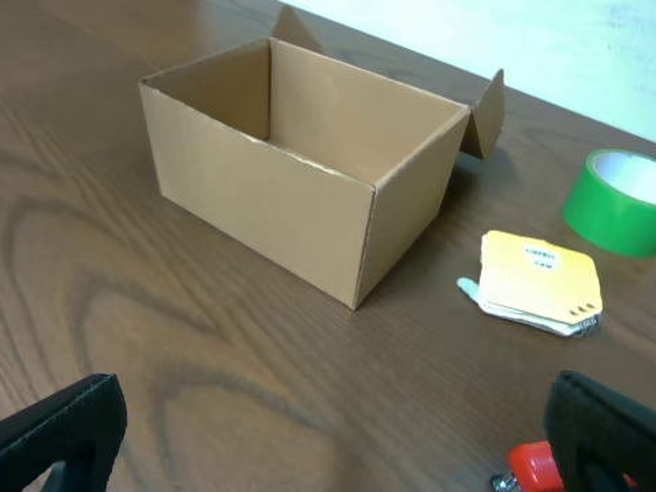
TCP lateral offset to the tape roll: Right by 228 mm
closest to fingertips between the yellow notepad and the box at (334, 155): The yellow notepad
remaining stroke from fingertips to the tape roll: 249 mm
